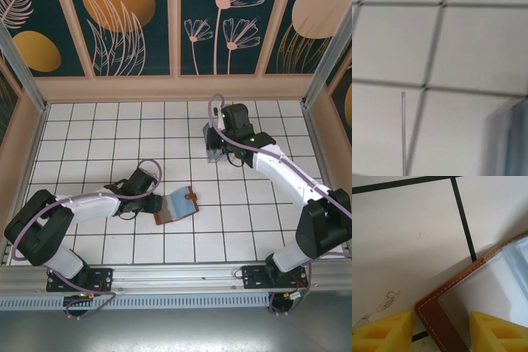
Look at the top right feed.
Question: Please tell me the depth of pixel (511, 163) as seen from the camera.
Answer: It's about 24.5 cm away.

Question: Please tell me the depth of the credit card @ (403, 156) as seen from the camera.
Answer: It's about 30.3 cm away.

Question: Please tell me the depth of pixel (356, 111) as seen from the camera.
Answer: It's about 33.1 cm away.

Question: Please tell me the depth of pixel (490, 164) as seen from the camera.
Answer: It's about 28.9 cm away.

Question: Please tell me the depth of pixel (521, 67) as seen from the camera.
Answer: It's about 32.6 cm away.

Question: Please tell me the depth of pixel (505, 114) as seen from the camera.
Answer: It's about 30.7 cm away.

